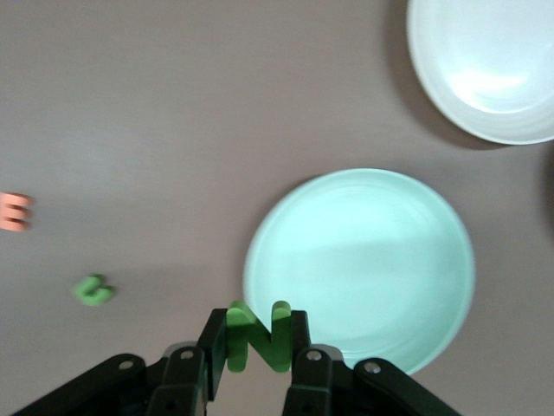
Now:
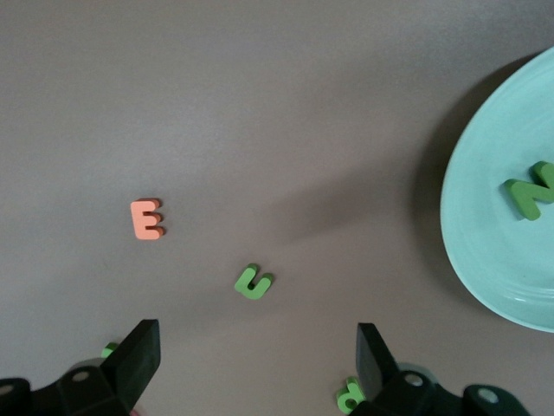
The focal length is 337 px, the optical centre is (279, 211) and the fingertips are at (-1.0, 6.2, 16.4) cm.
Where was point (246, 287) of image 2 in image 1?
[84, 293]
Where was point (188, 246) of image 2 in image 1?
[44, 245]
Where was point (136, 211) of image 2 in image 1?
[6, 202]
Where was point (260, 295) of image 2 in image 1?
[95, 303]
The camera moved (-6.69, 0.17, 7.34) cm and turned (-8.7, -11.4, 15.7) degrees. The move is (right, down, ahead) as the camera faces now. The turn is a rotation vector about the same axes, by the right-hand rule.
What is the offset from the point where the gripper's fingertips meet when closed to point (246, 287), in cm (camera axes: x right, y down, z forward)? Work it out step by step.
Same point in image 1: (84, 293)
Lens distortion: small
Corrected for the turn = (84, 293) rotated by (8.7, 11.4, -15.7) degrees = (188, 272)
Shift in x = 188 − 246 = -58 px
Pixels from centre = 188 − 279 = -91 px
Depth = (focal length × move right − pixels from centre × move ahead) ÷ shift = (337 × (-6.69) − (-91) × 7.34) ÷ (-58) = (-2254.53 − (-667.94)) ÷ (-58) = -1586.59 ÷ (-58) = 27.4 cm
Right of the camera = (x − centre x) × depth ÷ focal length = (246 − 279) × 27.4 ÷ 337 = -2.7 cm
Down from the camera = (y − centre y) × depth ÷ focal length = (287 − 211) × 27.4 ÷ 337 = 6.2 cm
Offset = (right, down, depth) − fingertips = (-2.7, 6.2, 27.4) − (-1.0, 6.2, 16.4) = (-1.7, 0.0, 11.0) cm
Between the fingers? no
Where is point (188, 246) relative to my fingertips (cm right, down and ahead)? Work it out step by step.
Same point in image 1: (44, 245)
Lens distortion: small
Corrected for the turn = (44, 245) rotated by (8.7, 11.4, -15.7) degrees = (143, 240)
Shift in x = 143 − 188 = -45 px
Pixels from centre = 143 − 279 = -136 px
Depth = (focal length × move right − pixels from centre × move ahead) ÷ shift = (337 × (-6.69) − (-136) × 7.34) ÷ (-45) = (-2254.53 − (-998.24)) ÷ (-45) = -1256.29 ÷ (-45) = 27.9 cm
Right of the camera = (x − centre x) × depth ÷ focal length = (188 − 279) × 27.9 ÷ 337 = -7.5 cm
Down from the camera = (y − centre y) × depth ÷ focal length = (246 − 211) × 27.9 ÷ 337 = 2.9 cm
Offset = (right, down, depth) − fingertips = (-7.5, 2.9, 27.9) − (-1.0, 6.2, 16.4) = (-6.5, -3.3, 11.5) cm
Between the fingers? no
